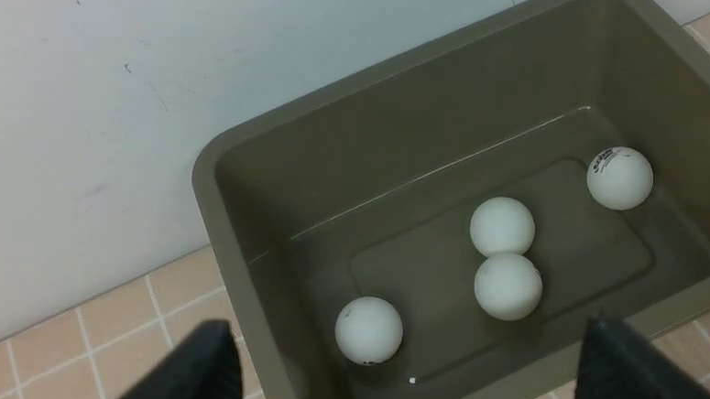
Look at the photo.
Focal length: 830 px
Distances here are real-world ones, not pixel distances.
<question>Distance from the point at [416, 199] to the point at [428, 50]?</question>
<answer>The distance is about 10.8 centimetres.</answer>
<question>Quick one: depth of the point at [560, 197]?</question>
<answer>It's about 54.8 centimetres away.</answer>
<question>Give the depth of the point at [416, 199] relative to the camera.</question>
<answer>The depth is 56.4 centimetres.</answer>
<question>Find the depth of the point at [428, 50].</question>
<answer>It's about 51.0 centimetres away.</answer>
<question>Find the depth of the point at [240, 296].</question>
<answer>Its depth is about 44.7 centimetres.</answer>
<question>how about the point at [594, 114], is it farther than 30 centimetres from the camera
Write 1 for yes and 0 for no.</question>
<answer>1</answer>
